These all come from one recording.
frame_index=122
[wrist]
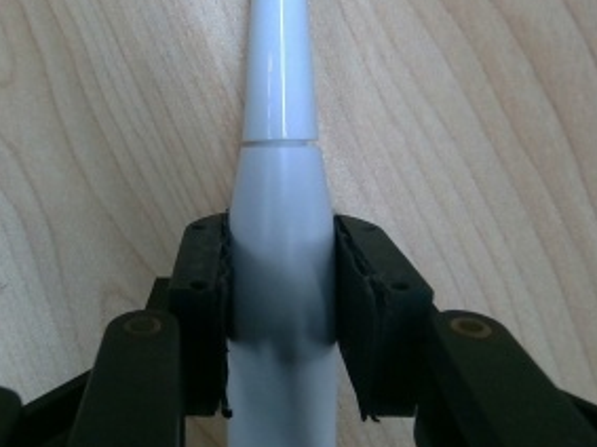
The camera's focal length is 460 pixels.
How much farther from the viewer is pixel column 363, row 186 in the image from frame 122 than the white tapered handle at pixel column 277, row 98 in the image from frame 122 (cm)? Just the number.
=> 3.3
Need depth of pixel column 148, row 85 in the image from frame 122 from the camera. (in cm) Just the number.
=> 10.1
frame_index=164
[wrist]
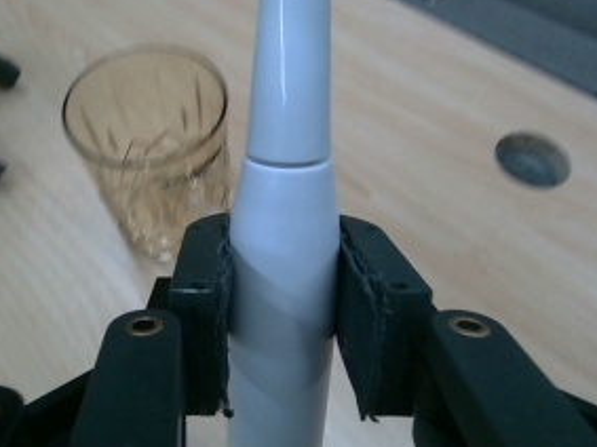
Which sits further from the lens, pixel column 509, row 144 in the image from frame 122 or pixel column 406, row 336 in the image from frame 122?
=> pixel column 509, row 144 in the image from frame 122
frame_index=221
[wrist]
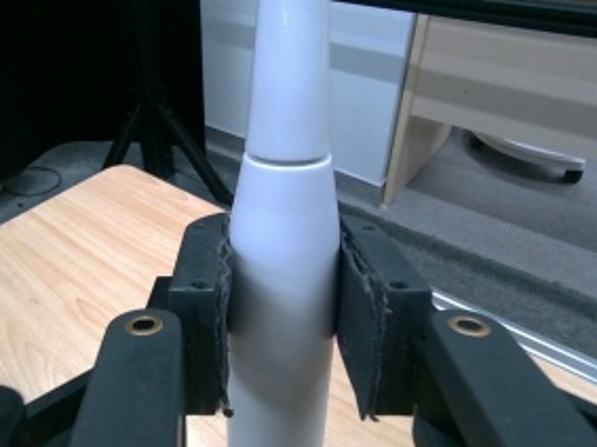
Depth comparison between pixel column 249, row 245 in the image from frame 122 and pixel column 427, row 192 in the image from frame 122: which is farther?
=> pixel column 427, row 192 in the image from frame 122
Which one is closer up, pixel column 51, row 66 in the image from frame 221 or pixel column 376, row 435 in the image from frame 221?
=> pixel column 376, row 435 in the image from frame 221
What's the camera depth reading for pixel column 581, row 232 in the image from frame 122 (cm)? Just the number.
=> 12.4
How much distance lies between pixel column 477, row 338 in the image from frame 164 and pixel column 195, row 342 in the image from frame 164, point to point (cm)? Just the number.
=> 4.3
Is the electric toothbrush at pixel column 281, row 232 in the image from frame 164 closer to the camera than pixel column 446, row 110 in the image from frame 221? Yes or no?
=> yes
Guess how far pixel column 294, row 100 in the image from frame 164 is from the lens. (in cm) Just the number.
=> 7.9
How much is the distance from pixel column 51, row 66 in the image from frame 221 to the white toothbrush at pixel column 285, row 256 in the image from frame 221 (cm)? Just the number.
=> 159.3
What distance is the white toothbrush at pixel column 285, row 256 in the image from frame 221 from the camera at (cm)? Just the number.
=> 8.7
